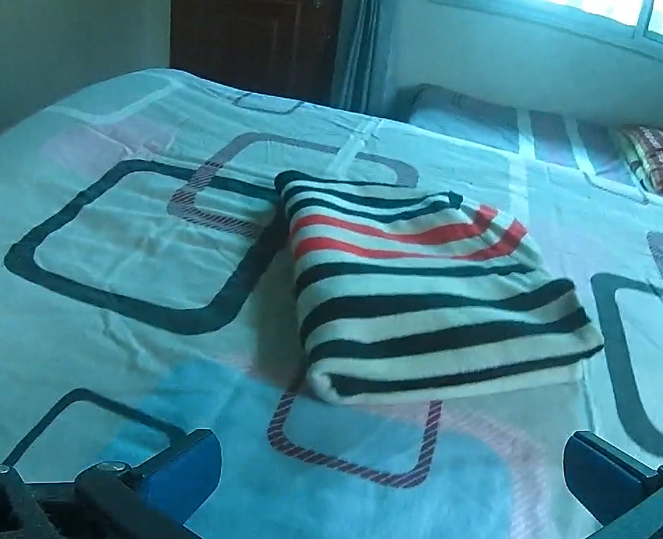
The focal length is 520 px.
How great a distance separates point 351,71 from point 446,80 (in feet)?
1.323

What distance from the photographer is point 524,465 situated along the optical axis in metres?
0.322

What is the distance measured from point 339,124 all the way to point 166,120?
271mm

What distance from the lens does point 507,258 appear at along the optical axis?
1.504ft

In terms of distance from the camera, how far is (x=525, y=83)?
200.3cm

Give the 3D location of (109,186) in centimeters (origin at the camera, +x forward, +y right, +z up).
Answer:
(59.8, -27.3, 10.4)

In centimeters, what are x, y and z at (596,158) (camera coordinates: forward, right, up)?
(168.6, 94.1, 41.8)

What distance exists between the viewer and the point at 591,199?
685mm

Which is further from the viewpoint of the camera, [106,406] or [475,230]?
[475,230]

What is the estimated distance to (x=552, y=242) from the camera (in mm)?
571

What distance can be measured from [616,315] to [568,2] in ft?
6.588

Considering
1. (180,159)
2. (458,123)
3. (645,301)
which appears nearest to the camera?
(645,301)

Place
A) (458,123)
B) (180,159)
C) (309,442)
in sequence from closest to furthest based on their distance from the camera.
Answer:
1. (309,442)
2. (180,159)
3. (458,123)

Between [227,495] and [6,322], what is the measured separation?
267 mm

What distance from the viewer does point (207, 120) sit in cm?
77.6

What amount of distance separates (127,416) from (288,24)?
2.159 meters

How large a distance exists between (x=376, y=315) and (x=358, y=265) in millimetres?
55

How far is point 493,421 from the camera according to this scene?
355 mm

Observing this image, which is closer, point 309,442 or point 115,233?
point 309,442

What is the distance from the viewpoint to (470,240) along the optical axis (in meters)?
0.480

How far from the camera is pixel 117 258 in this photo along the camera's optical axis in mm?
488

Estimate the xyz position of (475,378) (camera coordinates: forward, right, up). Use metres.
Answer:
(0.377, 0.107, -0.081)

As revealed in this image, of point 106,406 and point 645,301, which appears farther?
point 645,301
